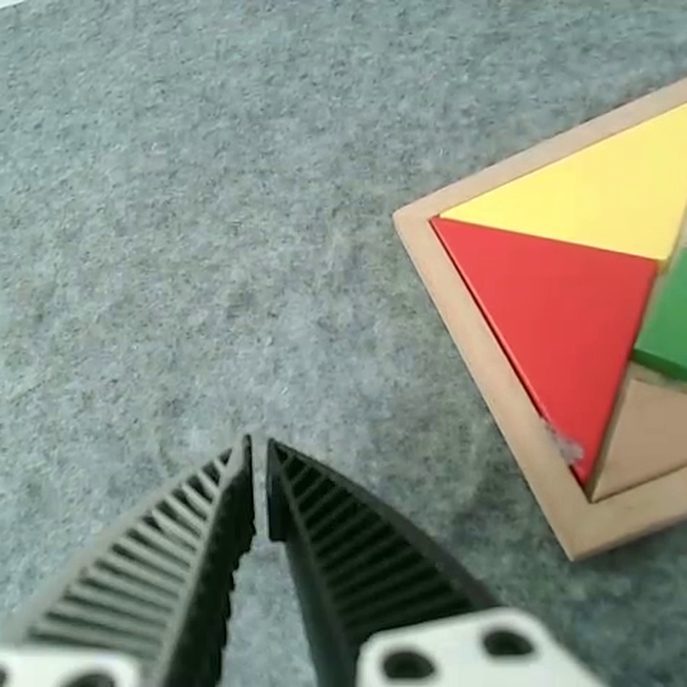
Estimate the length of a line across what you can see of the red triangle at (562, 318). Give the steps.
Actual span ≈ 4.8 cm
Edge pixels: (506, 351), (656, 265)
Span in the image = √((656 − 506)² + (351 − 265)²) = 173 px
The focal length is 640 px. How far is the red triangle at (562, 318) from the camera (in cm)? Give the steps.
Distance from the camera = focal length × actual span / span in the image = 640 × 4.8 / 173 = 17.8 cm
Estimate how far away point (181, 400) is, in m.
0.22
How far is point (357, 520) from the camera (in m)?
0.10
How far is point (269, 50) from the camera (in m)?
0.29
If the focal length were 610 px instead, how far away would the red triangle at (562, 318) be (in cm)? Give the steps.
Distance from the camera = focal length × actual span / span in the image = 610 × 4.8 / 173 = 16.9 cm
